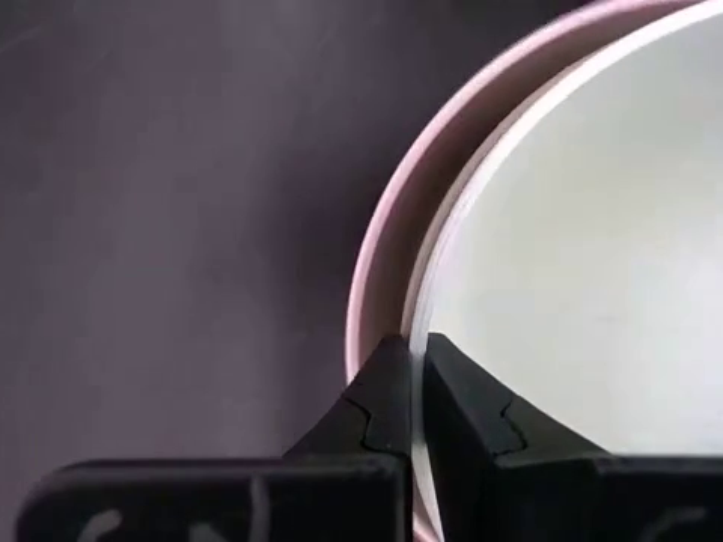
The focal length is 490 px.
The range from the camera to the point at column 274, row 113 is 223 mm.
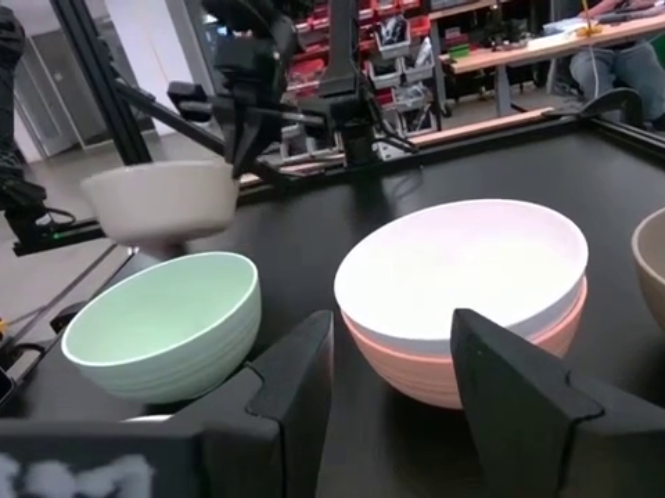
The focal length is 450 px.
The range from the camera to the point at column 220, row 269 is 378 mm.
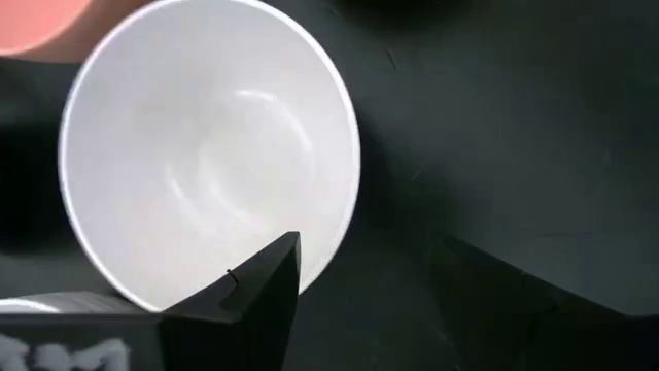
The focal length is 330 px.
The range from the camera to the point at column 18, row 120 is 276 mm.
